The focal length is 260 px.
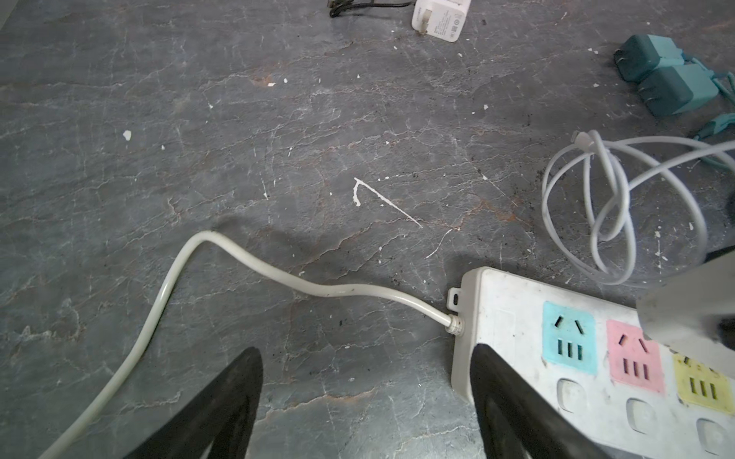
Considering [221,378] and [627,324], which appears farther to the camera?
[627,324]

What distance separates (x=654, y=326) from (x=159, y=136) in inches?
13.95

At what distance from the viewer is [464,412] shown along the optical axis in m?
0.171

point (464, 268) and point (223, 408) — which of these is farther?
point (464, 268)

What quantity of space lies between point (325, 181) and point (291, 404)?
15.3cm

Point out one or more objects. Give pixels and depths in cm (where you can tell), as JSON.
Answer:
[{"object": "pink socket", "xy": [636, 358], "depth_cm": 16.1}, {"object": "strip cord", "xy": [246, 258]}]

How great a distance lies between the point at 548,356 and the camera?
15.8 centimetres

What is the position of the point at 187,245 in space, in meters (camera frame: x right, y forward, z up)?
(-0.135, 0.192, -0.020)

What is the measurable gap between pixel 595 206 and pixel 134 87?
1.433 ft

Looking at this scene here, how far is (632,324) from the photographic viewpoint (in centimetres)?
16.8

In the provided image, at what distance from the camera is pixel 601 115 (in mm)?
269

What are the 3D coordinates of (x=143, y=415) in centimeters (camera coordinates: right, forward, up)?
(-13.8, 15.8, -11.5)

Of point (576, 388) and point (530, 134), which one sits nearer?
point (576, 388)

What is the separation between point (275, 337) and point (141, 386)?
8.4 centimetres

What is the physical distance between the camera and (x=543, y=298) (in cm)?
16.9

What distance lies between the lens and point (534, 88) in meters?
0.275

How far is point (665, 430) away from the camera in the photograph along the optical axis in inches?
5.87

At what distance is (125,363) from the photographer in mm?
165
